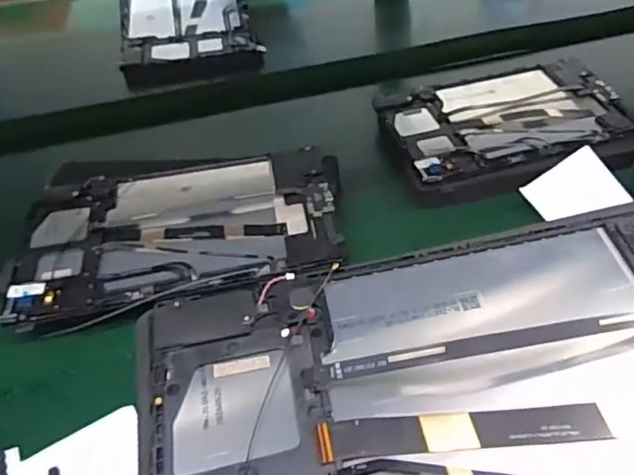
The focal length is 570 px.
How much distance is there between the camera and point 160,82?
2.379ft

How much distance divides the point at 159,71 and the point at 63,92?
0.437m

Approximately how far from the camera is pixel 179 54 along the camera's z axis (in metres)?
0.736

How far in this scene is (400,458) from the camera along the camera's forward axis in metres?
0.182

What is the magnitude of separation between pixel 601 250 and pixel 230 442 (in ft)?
0.565

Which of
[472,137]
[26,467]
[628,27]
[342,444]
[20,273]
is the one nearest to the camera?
[342,444]

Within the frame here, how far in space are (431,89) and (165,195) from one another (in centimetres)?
28.1

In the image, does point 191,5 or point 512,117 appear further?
point 191,5

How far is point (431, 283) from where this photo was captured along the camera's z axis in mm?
235

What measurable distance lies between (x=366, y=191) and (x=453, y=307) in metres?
0.330

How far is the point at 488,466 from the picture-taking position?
0.581 feet

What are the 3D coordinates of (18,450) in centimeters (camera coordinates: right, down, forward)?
(-17.5, 13.2, 38.1)

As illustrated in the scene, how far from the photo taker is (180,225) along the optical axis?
0.499m

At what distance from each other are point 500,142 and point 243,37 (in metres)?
0.356

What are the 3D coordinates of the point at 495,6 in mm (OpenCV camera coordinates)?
(522, -657, 1626)

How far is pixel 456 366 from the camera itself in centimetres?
20.2

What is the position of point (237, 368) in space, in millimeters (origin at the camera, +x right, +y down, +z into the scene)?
(-27, 50, 219)

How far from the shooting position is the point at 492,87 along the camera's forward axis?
0.600 metres

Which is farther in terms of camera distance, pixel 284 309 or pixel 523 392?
pixel 284 309

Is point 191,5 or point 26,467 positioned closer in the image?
point 26,467

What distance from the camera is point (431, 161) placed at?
514mm

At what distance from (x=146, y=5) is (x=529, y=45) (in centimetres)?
49.7

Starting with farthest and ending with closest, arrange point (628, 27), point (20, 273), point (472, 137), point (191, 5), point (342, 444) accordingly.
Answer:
point (191, 5) > point (628, 27) > point (472, 137) > point (20, 273) > point (342, 444)
